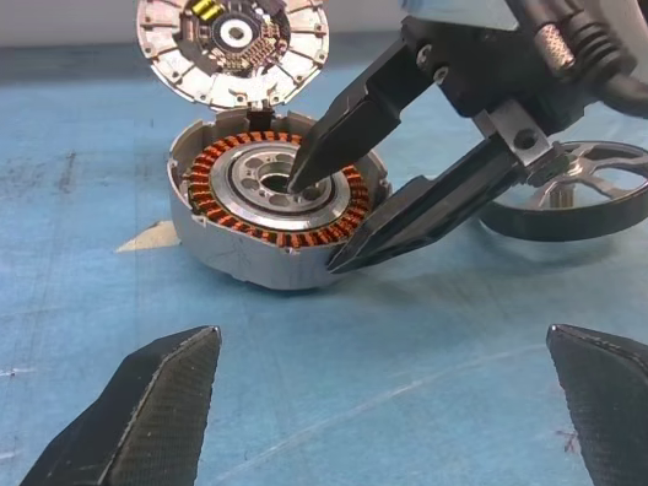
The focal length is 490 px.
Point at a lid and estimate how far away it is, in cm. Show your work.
Pixel: (226, 53)
Opposite edges: (145, 54), (327, 54)
Apparent span = 327 - 145 = 182 px
Real span ~ 8.7 cm
Depth = focal length * real span / apparent span = 490 * 8.7 / 182 = 23.4 cm
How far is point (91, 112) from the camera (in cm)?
36.4
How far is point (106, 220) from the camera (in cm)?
23.9
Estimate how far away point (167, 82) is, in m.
0.224
